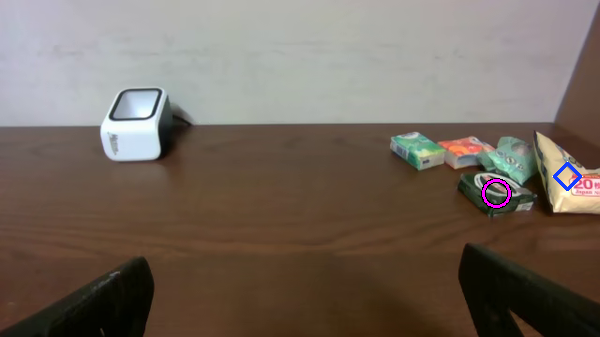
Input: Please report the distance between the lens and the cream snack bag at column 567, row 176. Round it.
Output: approx. 15 inches
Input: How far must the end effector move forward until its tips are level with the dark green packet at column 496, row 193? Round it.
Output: approx. 10 inches
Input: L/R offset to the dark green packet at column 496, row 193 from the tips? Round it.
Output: right by 10 inches
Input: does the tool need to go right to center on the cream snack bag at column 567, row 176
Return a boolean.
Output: true
